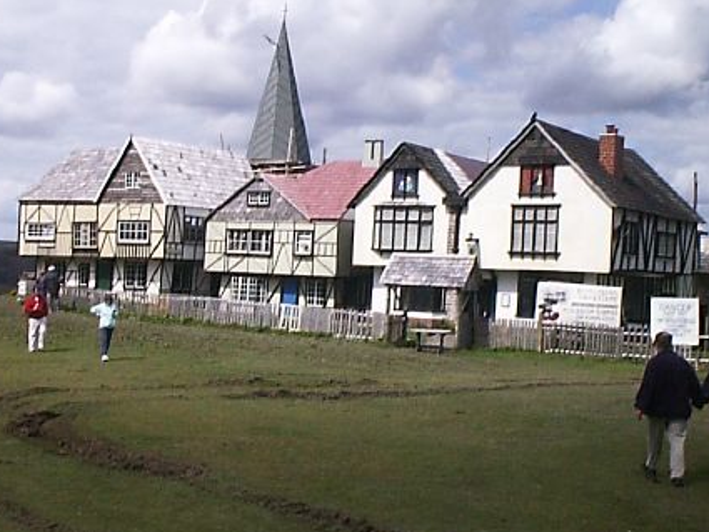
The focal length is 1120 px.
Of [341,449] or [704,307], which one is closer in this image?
[341,449]

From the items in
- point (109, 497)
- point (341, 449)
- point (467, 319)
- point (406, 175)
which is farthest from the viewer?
point (406, 175)

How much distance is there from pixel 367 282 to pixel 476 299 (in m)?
9.96

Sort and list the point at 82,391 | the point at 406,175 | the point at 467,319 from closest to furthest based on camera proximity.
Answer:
the point at 82,391
the point at 467,319
the point at 406,175

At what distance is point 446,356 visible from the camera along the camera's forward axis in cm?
3902

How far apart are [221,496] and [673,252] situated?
136ft

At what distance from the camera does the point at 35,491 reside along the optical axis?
14.2m

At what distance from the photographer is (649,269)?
163 feet

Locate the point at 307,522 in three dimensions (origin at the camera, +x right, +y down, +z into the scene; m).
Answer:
(-0.55, 2.98, 13.11)

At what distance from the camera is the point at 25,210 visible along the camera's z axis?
215 ft

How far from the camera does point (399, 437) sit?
19.1 m

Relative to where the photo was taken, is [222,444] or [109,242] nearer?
[222,444]

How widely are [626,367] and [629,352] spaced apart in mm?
2105

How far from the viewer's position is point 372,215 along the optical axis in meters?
52.2

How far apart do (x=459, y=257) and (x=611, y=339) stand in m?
9.95

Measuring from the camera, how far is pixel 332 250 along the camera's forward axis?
55126mm

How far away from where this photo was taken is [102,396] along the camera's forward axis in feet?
75.8

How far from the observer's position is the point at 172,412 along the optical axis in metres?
21.0

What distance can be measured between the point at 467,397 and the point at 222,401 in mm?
5713

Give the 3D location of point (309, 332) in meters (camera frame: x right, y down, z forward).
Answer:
(-1.83, 2.70, 45.53)

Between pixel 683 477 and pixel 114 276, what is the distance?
52.0 metres

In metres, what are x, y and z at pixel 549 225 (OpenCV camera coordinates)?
(8.11, -1.68, 47.11)

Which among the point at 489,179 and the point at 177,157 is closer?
the point at 489,179
